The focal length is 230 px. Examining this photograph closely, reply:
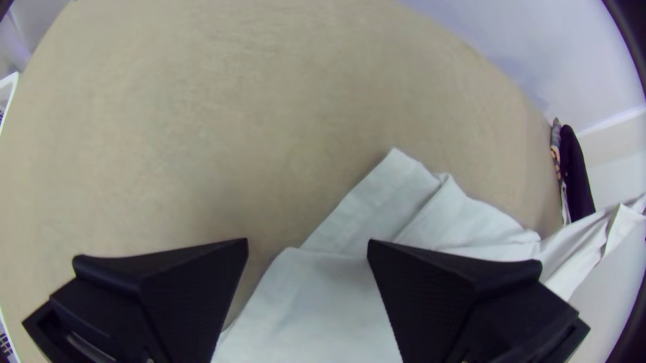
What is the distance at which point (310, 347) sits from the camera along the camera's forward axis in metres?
0.123

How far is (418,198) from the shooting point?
154mm

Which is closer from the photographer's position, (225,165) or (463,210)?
(225,165)

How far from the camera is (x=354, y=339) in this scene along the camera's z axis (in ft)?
0.430

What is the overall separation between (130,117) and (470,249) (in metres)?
0.282

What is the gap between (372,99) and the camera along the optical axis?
163 millimetres

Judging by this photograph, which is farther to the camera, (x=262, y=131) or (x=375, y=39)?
(x=375, y=39)

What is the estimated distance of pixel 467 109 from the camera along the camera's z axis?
7.81 inches

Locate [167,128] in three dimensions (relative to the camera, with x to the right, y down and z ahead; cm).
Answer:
(-8.7, -3.6, 12.3)

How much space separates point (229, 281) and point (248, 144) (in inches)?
3.14

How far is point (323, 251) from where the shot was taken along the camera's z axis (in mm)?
136

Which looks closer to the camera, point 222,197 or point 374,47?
point 222,197

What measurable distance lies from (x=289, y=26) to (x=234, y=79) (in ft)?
0.230

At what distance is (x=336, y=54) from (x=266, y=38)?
0.184 ft

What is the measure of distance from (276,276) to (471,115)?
0.809ft

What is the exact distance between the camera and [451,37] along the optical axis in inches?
8.82

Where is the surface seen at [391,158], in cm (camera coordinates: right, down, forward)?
(5.7, -1.8, 14.8)

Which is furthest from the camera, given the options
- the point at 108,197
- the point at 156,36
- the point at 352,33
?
the point at 352,33

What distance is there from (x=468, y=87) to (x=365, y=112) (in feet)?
0.552

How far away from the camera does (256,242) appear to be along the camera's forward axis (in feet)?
0.420

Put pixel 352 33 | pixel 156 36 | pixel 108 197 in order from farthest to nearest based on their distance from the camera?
1. pixel 352 33
2. pixel 156 36
3. pixel 108 197

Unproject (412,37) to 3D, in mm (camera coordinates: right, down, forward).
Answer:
(114, -161, 194)

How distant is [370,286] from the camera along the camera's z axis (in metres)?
0.139
